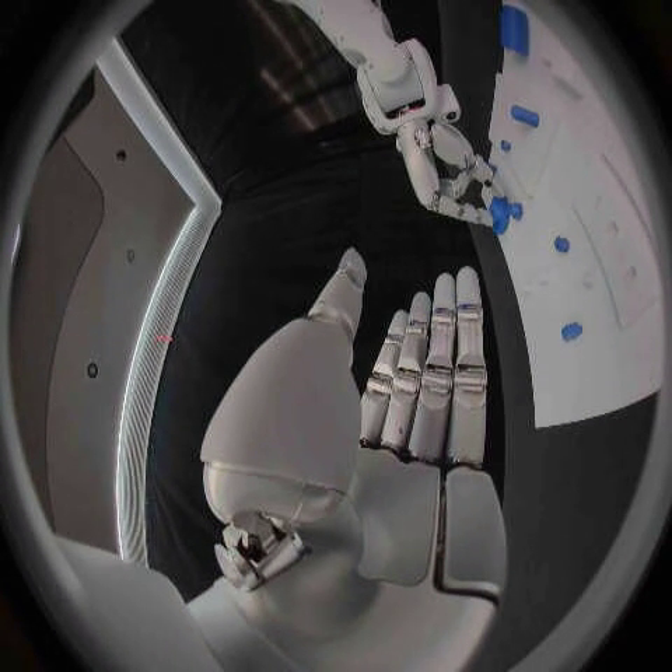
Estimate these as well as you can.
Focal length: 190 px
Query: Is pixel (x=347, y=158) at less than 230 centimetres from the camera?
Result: Yes
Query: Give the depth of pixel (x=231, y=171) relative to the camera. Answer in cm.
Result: ~138.4 centimetres
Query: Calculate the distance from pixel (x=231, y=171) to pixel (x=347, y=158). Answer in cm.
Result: ~108.7 centimetres
